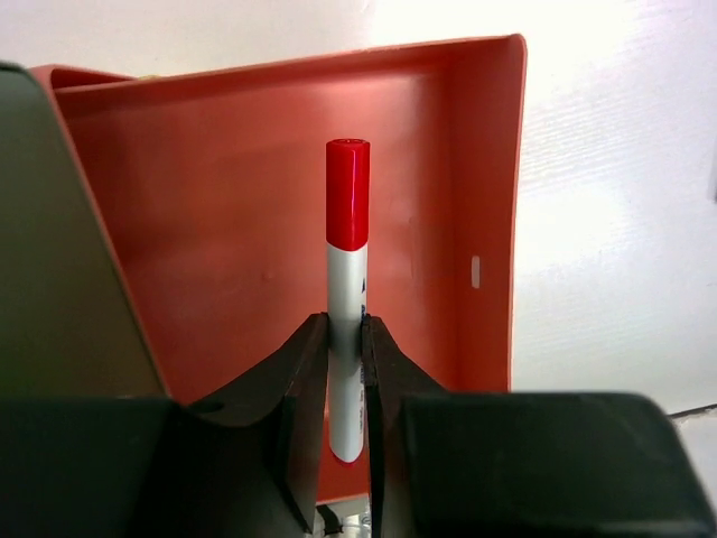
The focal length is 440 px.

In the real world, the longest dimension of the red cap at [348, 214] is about 30mm.
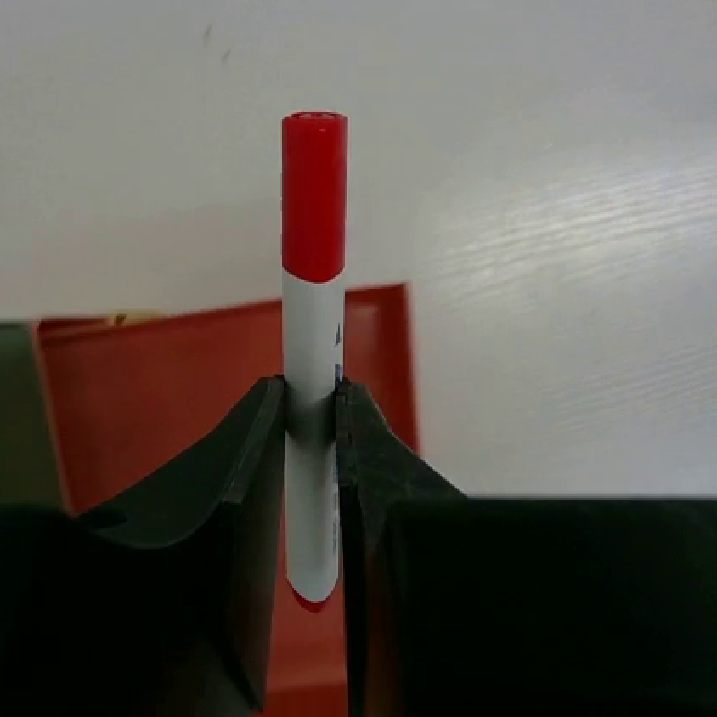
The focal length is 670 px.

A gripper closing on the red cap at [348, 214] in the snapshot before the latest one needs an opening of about 11mm.
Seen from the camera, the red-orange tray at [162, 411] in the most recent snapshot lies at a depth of 313mm.
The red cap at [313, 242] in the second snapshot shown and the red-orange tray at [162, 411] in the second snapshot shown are 210mm apart.
